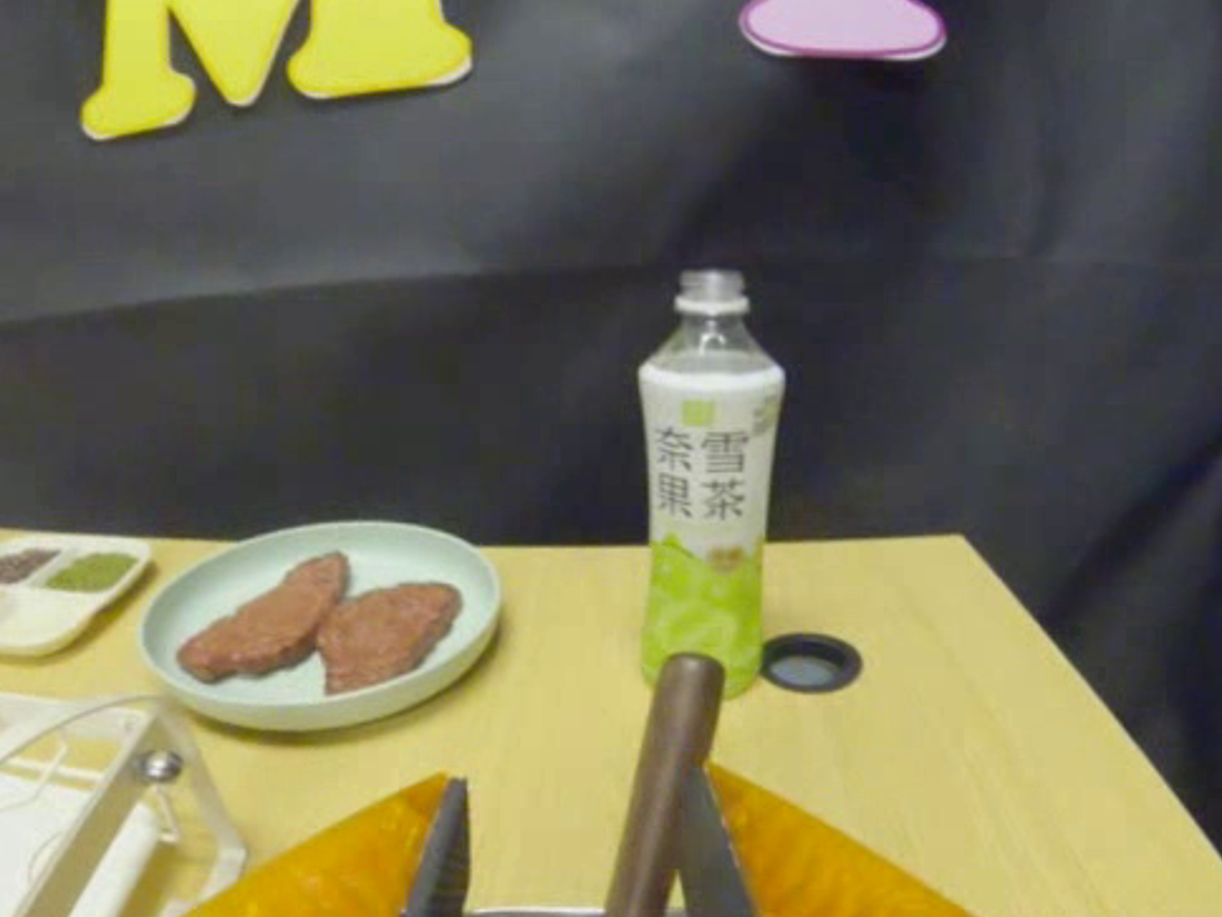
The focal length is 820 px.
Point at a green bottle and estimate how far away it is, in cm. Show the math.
Pixel: (708, 506)
Opposite edges: (647, 485), (771, 485)
Apparent size = 771 - 647 = 124 px
Real size ≈ 4.9 cm
Depth = focal length × real size / apparent size = 820 × 4.9 / 124 = 32.4 cm
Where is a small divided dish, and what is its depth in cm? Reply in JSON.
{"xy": [34, 592], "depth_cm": 44.3}
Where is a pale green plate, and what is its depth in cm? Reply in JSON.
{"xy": [299, 703], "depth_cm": 32.0}
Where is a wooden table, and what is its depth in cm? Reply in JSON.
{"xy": [965, 723], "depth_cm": 33.6}
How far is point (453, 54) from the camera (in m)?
0.511
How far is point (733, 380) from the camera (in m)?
0.292
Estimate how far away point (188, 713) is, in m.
0.344
